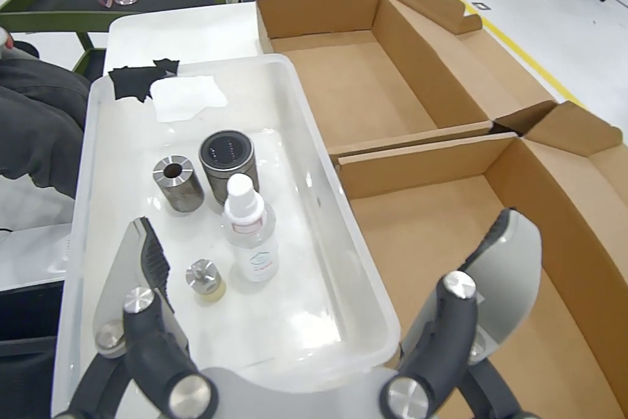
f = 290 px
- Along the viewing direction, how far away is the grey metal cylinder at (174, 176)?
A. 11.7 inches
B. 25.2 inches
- A
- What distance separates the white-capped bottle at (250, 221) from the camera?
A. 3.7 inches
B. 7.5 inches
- B
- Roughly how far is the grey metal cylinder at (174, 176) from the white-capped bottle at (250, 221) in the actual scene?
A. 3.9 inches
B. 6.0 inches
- B
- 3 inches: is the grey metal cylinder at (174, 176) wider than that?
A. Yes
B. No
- B
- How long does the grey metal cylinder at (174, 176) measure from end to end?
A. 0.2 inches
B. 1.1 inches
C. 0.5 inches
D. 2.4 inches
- D
